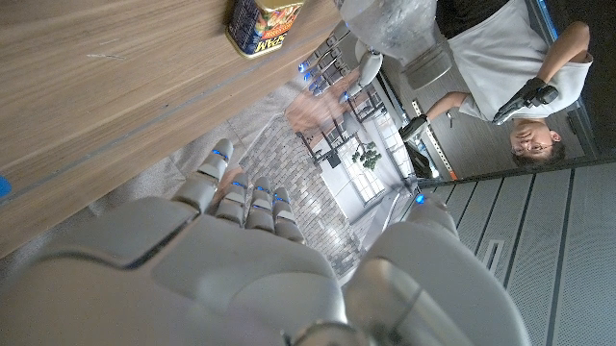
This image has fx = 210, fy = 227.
How far from the camera would you say the spot at pixel (178,171) is? No need to be exact.
=> 67 cm.
Which is further into the scene, the spot at pixel (472,222) or the spot at pixel (62,118)?
=> The spot at pixel (472,222).
If you measured straight from the spot at pixel (359,18) to the spot at pixel (472,222) with a ruler, what would you get? No need to be exact.
=> 211 cm.
Which one is farther, camera-wise: the spot at pixel (359,18) or the spot at pixel (467,30)?
=> The spot at pixel (467,30).
For this image, determine the depth of the spot at pixel (477,165). No need to be exact.
=> 197 cm.
